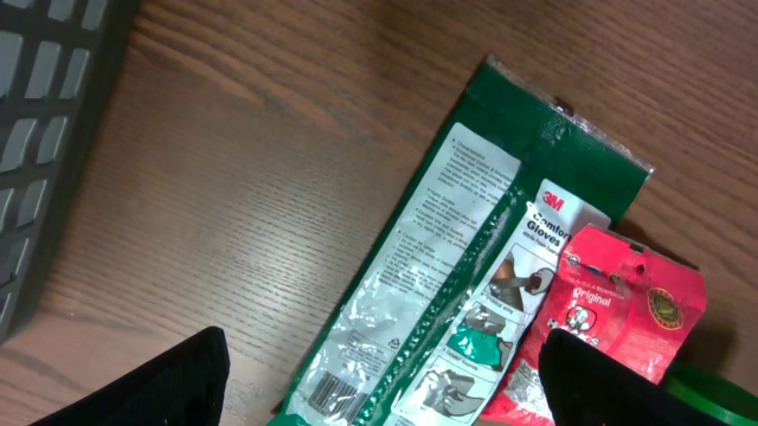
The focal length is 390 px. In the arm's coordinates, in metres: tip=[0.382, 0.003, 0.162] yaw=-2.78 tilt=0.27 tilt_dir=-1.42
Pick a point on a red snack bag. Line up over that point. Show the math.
Red snack bag: pixel (628, 297)
Where the gripper would land: (365, 215)
Gap right in the picture ~ 0.172 m
Gap up in the picture ~ -0.049 m
Picture right, in the arm's axes = (cos(yaw), sin(yaw)) = (cos(-2.78), sin(-2.78)) = (-0.935, -0.354)
Picture up, in the arm's axes = (-sin(yaw), cos(yaw)) = (0.354, -0.935)
Move = gap right * picture right + gap up * picture up = 0.172 * (-0.935, -0.354) + (-0.049) * (0.354, -0.935) = (-0.178, -0.015) m
New position = tip + move = (0.382, 0.003) + (-0.178, -0.015) = (0.204, -0.012) m
Length of the move = sqrt((-0.178)**2 + (-0.015)**2) = 0.179 m
Lined up before moving (within 0.02 m)? 0.179 >= 0.02, so no
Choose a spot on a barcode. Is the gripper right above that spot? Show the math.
Barcode: pixel (335, 400)
Where the gripper would land: (365, 215)
Gap right in the picture ~ -0.023 m
Gap up in the picture ~ -0.136 m
Picture right, in the arm's axes = (cos(yaw), sin(yaw)) = (cos(-2.78), sin(-2.78)) = (-0.935, -0.354)
Picture up, in the arm's axes = (-sin(yaw), cos(yaw)) = (0.354, -0.935)
Move = gap right * picture right + gap up * picture up = -0.023 * (-0.935, -0.354) + (-0.136) * (0.354, -0.935) = (-0.027, 0.135) m
New position = tip + move = (0.382, 0.003) + (-0.027, 0.135) = (0.355, 0.138) m
Length of the move = sqrt((-0.027)**2 + 0.135**2) = 0.138 m
Lined up (within 0.02 m)? 0.138 >= 0.02, so no
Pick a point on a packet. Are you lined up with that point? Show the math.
Packet: pixel (525, 176)
Where the gripper would land: (365, 215)
Gap right in the picture ~ 0.104 m
Gap up in the picture ~ 0.028 m
Picture right, in the arm's axes = (cos(yaw), sin(yaw)) = (cos(-2.78), sin(-2.78)) = (-0.935, -0.354)
Picture up, in the arm's axes = (-sin(yaw), cos(yaw)) = (0.354, -0.935)
Move = gap right * picture right + gap up * picture up = 0.104 * (-0.935, -0.354) + 0.028 * (0.354, -0.935) = (-0.087, -0.063) m
New position = tip + move = (0.382, 0.003) + (-0.087, -0.063) = (0.295, -0.060) m
Length of the move = sqrt((-0.087)**2 + (-0.063)**2) = 0.107 m
Lined up (within 0.02 m)? 0.107 >= 0.02, so no
